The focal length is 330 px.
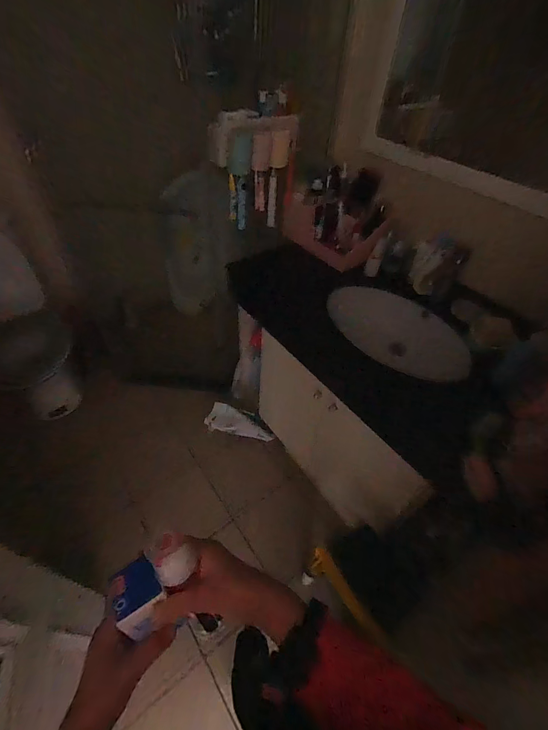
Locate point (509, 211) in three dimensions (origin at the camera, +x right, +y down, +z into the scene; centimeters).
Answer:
(66.2, -43.3, 92.3)

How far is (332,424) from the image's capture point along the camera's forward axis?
46.92 inches

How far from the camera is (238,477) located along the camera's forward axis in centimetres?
142.0

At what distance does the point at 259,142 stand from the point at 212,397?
995 millimetres

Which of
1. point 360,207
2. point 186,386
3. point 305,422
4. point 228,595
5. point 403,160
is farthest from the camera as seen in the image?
point 186,386

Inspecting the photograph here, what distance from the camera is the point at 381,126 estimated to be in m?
1.253

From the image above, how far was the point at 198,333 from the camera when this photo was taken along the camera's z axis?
155.4 centimetres

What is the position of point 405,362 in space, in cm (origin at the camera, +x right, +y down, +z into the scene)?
(43.7, -0.8, 109.3)

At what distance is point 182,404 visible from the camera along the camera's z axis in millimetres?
1469

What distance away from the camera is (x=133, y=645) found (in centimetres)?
34.4

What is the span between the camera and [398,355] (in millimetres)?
1111

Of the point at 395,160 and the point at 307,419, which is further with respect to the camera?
the point at 307,419

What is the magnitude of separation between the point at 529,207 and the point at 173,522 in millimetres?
1566

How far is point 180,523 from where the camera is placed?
50.43 inches

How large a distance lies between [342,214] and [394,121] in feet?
1.406

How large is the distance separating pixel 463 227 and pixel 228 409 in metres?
1.114

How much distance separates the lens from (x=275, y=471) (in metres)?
1.414

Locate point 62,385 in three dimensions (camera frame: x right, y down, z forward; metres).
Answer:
(-0.821, 0.081, 1.276)

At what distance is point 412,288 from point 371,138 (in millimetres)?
504

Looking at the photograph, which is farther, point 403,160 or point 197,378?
point 197,378

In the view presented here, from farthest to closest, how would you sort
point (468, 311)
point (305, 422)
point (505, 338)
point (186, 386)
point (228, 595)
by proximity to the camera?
point (186, 386) > point (305, 422) > point (468, 311) > point (505, 338) > point (228, 595)

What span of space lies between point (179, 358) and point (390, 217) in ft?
3.402

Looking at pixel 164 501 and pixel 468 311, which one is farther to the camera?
pixel 164 501
